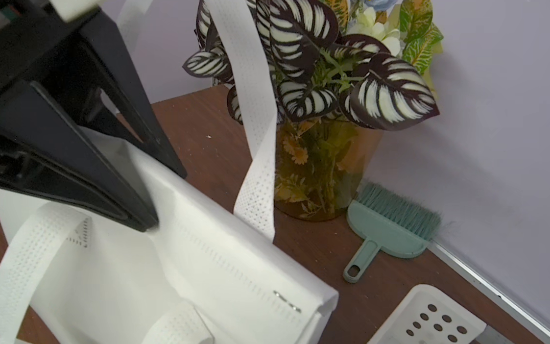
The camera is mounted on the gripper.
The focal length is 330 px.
Compute the depth of pixel (402, 83) in camera coordinates. In m, please. Leave out the unit.

0.297

Give me the depth of pixel (406, 32). In m, please. Leave out the unit.

0.384

Pixel (308, 317) vs pixel (235, 215): is the first one farther from the camera?

no

Report the depth value at pixel (17, 254). In m, please. Leave out the unit.

0.168

From where this photo was taken, how far away is pixel (297, 140) (m)? Leave out the unit.

0.429

the depth at pixel (534, 147) (m)? Leave out the unit.

0.415

Pixel (402, 83) and pixel (235, 215): distance (m)? Leave out the unit.

0.195

dist pixel (297, 140) to pixel (534, 147) (m)? Leave out the unit.

0.253

